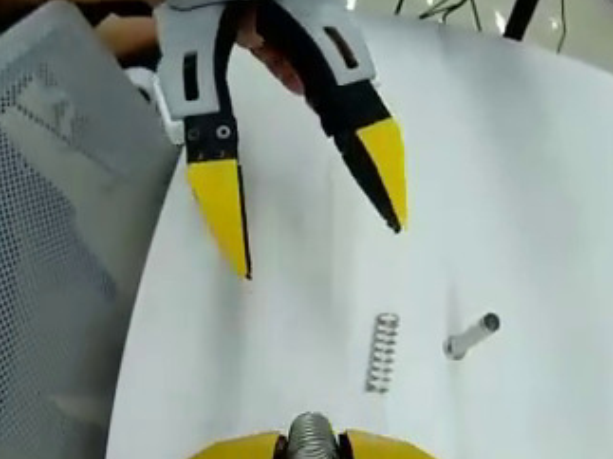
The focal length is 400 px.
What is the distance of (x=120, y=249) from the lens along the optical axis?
0.31m

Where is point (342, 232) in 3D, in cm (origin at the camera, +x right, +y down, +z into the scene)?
(2.7, 0.2, 29.8)

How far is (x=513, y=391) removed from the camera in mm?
236

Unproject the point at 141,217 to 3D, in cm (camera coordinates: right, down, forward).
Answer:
(-14.2, -1.2, 32.7)

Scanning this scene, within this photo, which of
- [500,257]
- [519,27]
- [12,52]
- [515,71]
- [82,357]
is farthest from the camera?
[519,27]

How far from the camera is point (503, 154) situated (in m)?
0.35

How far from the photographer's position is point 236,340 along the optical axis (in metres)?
0.25

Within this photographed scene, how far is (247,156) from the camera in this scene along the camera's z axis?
13.14 inches

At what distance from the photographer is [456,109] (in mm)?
384

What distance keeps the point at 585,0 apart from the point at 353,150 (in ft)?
14.24

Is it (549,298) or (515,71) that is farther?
(515,71)

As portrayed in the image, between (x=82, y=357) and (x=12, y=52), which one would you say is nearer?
(x=12, y=52)

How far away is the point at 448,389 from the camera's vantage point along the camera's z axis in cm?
23.7

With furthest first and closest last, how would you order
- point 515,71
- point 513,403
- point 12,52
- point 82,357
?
point 515,71 > point 82,357 > point 513,403 > point 12,52

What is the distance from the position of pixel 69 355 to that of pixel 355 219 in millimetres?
238

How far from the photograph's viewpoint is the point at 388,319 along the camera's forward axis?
0.26 meters

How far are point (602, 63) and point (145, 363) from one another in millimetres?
3032

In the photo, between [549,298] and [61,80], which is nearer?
[61,80]

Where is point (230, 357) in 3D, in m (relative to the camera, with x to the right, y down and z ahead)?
(-0.048, 0.081, 0.244)

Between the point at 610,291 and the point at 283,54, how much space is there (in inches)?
12.83

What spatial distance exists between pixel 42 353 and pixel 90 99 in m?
0.19

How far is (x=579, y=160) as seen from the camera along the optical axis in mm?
363

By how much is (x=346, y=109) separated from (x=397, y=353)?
0.16m
